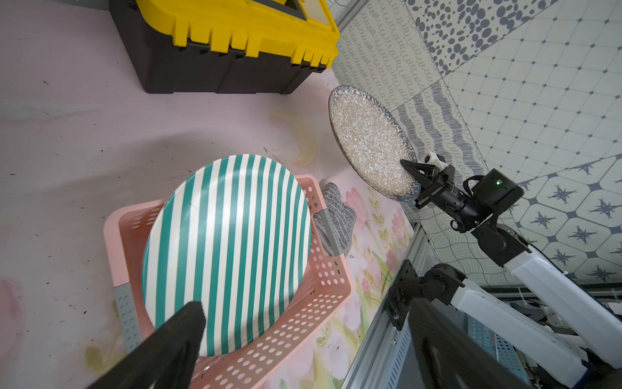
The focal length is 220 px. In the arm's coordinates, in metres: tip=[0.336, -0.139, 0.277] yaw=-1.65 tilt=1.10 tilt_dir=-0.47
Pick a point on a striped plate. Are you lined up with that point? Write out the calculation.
Striped plate: at (230, 241)
Where the gripper would land if lowered vertically: (185, 315)
Gap right in the image ≈ 0.022 m
Gap up in the image ≈ 0.080 m
Image right, in the arm's axes = (cos(yaw), sin(yaw)) = (cos(-1.65), sin(-1.65)) = (-0.079, -0.997)
Image up, in the arm's axes = (-sin(yaw), cos(yaw)) = (0.997, -0.079)
Move = gap right × image right + gap up × image up = 0.022 × (-0.079, -0.997) + 0.080 × (0.997, -0.079) = (0.078, -0.028) m
Goal = tip + move = (0.336, -0.139) + (0.078, -0.028) = (0.414, -0.167) m
Distance to move = √(0.078² + (-0.028)²) = 0.083 m
Lined up (within 0.02 m)? 0.083 ≥ 0.02, so no
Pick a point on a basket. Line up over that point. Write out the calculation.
Basket: at (240, 369)
Where the gripper would land if lowered vertically: (185, 315)
Gap right in the image ≈ 0.064 m
Gap up in the image ≈ -0.052 m
Image right, in the arm's axes = (cos(yaw), sin(yaw)) = (cos(-1.65), sin(-1.65)) = (-0.079, -0.997)
Image up, in the arm's axes = (-sin(yaw), cos(yaw)) = (0.997, -0.079)
Move = gap right × image right + gap up × image up = 0.064 × (-0.079, -0.997) + (-0.052) × (0.997, -0.079) = (-0.057, -0.060) m
Goal = tip + move = (0.336, -0.139) + (-0.057, -0.060) = (0.279, -0.199) m
Distance to move = √((-0.057)² + (-0.060)²) = 0.083 m
Already lined up (within 0.02 m)? 0.083 ≥ 0.02, so no
